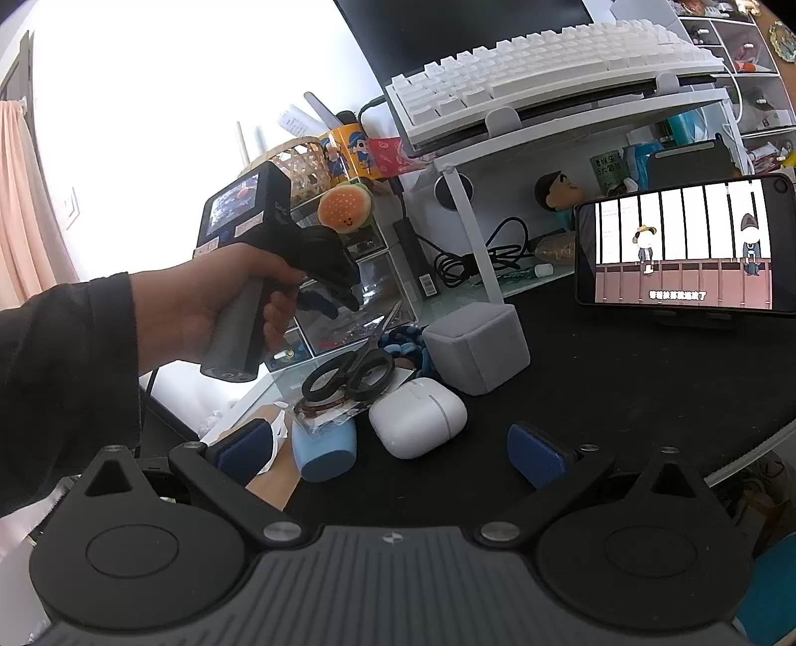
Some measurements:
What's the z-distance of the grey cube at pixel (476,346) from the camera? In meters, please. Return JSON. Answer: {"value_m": 0.206}
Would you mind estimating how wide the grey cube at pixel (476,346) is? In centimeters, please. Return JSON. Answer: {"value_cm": 6.1}
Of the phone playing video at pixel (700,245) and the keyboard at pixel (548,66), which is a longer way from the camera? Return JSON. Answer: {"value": "keyboard"}
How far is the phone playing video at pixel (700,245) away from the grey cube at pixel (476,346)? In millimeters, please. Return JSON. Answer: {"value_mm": 150}
